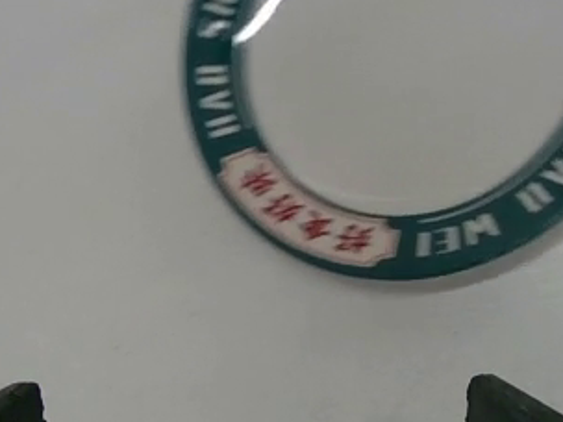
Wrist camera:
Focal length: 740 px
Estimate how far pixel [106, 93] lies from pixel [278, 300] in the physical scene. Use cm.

14.6 centimeters.

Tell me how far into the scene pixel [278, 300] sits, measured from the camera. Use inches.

13.0 inches.

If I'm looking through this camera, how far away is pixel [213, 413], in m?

0.335 meters.

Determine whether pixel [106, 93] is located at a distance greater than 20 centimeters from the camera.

Yes.

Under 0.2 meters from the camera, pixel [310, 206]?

No.

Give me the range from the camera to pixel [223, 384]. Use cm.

33.6 centimeters.

